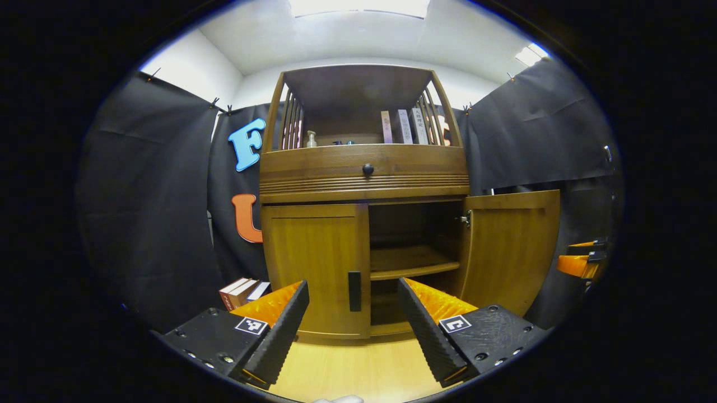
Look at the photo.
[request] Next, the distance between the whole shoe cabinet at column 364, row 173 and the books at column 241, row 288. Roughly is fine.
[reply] 0.56 m
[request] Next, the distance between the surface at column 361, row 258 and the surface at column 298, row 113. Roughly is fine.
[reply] 0.68 m
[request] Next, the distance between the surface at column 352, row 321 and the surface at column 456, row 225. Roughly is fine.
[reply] 0.42 m
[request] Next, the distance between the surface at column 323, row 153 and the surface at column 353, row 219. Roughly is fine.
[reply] 0.19 m
